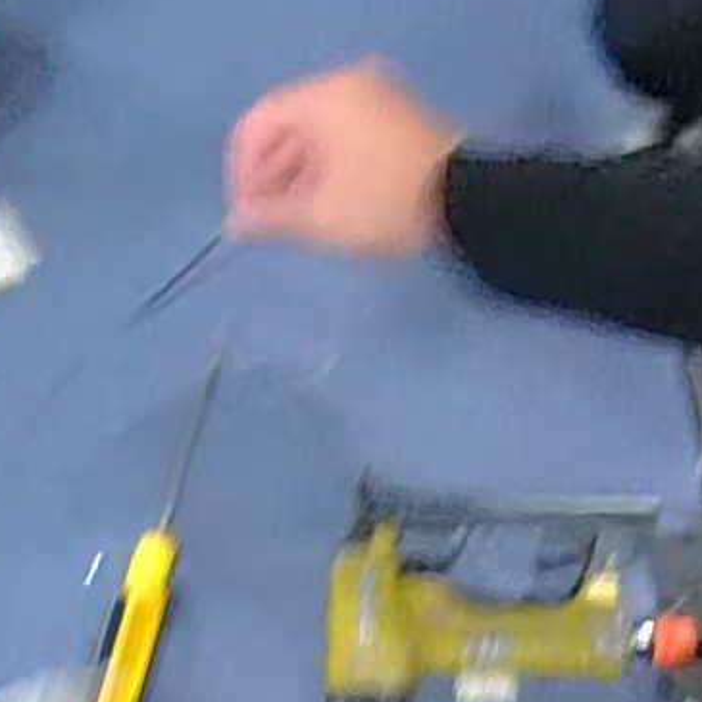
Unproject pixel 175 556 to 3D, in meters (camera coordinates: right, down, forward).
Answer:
(-0.102, 0.120, 0.669)

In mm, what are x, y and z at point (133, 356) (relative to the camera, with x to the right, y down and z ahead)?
(-135, 4, 722)

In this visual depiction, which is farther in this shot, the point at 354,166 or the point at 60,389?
the point at 60,389

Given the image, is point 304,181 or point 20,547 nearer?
point 304,181

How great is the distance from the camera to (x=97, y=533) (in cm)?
69.9

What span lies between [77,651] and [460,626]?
0.772ft

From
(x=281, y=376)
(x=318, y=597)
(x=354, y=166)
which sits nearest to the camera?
(x=354, y=166)

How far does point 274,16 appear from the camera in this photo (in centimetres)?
118.4

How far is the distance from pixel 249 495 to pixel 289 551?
1.67 inches

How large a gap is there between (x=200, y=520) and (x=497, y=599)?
18.3 centimetres

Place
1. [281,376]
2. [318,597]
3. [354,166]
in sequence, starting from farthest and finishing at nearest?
[281,376]
[318,597]
[354,166]

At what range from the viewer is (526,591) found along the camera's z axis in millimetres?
675

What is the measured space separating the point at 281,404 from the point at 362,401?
17.2cm

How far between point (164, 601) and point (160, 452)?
9.5cm

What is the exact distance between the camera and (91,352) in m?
0.72

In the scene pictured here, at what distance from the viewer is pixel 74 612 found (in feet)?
2.27

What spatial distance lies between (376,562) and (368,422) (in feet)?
0.86

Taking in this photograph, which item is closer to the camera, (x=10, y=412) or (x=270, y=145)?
(x=270, y=145)

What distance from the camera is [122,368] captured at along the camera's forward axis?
2.354 ft

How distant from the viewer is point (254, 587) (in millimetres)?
674

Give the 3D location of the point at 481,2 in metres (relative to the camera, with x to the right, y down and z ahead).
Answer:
(0.121, -0.319, 1.099)

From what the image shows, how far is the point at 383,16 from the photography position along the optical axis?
3.803ft

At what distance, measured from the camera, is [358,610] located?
2.062 feet
